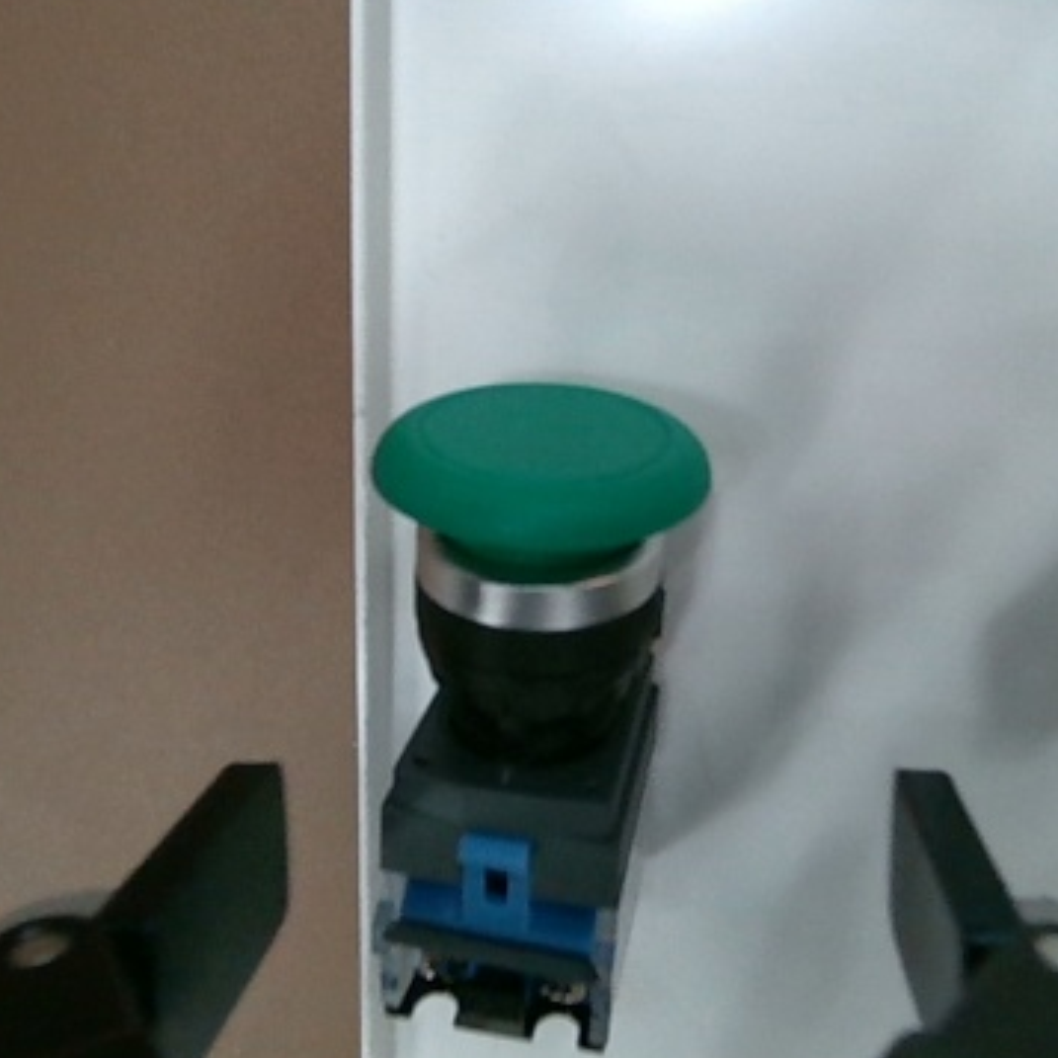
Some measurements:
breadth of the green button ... 4.0 cm.
